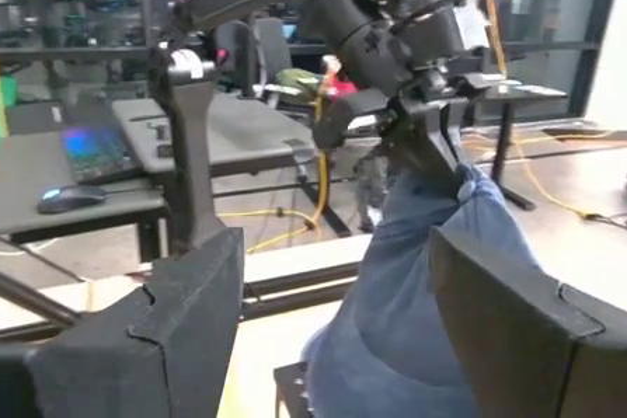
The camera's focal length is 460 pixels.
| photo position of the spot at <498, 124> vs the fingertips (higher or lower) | higher |
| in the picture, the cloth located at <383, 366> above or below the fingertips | below |
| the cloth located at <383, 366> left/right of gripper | right |
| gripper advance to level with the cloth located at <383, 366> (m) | 0.190 |
